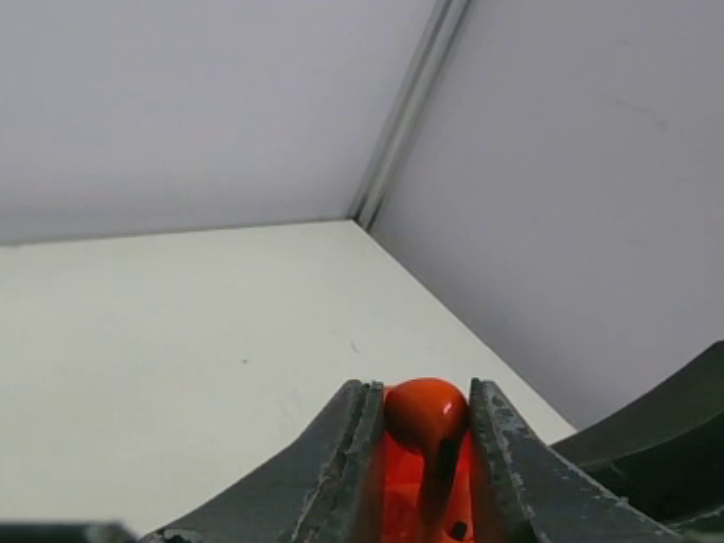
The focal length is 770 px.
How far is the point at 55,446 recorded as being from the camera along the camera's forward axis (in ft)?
1.70

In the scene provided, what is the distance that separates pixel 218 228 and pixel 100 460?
0.37 metres

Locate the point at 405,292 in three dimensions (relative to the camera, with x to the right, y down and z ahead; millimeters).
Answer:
(50, 24, 855)

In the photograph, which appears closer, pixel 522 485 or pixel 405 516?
pixel 522 485

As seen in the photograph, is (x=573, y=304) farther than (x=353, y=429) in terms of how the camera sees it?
Yes

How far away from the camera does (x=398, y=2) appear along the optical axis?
0.82 metres

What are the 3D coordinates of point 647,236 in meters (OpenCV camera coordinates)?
(0.278, -0.034, 0.726)

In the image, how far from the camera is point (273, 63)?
76.7 centimetres

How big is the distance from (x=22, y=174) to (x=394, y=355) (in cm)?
36.6

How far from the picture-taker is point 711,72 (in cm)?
67.2

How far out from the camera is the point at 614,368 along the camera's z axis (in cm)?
76.1

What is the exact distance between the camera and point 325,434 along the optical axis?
11.2 centimetres

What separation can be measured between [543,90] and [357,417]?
732mm

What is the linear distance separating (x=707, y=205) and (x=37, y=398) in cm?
58.1

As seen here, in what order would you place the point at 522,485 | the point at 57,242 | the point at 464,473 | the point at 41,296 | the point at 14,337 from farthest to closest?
1. the point at 57,242
2. the point at 41,296
3. the point at 14,337
4. the point at 464,473
5. the point at 522,485

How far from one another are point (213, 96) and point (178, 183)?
0.10 metres

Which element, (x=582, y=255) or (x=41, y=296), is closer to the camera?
(x=41, y=296)

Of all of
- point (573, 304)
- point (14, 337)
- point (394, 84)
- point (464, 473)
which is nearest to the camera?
point (464, 473)

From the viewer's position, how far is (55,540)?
0.114 ft

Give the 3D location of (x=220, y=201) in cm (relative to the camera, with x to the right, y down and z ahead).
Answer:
(-14.9, -7.4, 83.3)

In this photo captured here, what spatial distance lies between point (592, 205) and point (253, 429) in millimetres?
407

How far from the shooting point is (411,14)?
839 mm

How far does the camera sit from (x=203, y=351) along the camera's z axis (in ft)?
2.14
